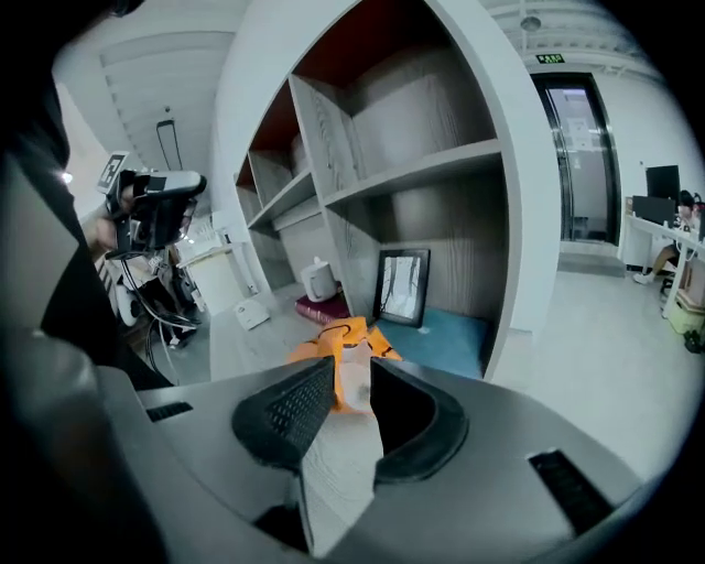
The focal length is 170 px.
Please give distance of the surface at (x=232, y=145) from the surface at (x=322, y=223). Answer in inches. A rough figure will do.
around 46 in

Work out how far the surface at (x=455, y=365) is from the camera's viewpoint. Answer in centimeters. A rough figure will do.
around 20 cm

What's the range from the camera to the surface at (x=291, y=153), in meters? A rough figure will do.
around 0.46 m

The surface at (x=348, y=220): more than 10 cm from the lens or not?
yes

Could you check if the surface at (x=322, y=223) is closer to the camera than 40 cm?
no

